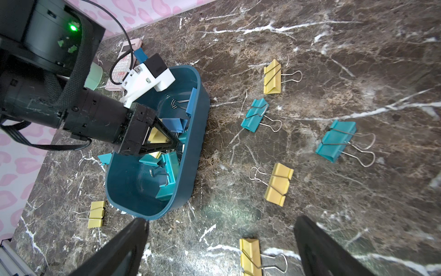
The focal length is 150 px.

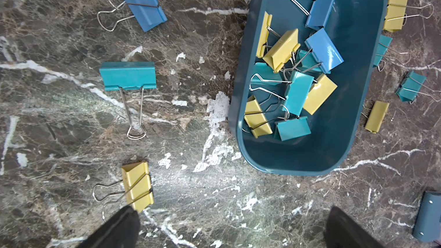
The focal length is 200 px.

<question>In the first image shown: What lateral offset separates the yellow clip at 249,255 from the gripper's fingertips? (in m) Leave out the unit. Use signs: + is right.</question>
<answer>0.039</answer>
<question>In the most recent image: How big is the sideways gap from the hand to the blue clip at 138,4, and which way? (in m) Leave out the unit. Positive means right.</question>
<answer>-0.086</answer>
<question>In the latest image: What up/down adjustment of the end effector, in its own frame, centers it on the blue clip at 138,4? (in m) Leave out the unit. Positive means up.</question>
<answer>0.084</answer>
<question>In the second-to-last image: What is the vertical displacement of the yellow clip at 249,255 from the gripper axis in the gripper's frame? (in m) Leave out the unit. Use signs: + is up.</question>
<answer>-0.131</answer>
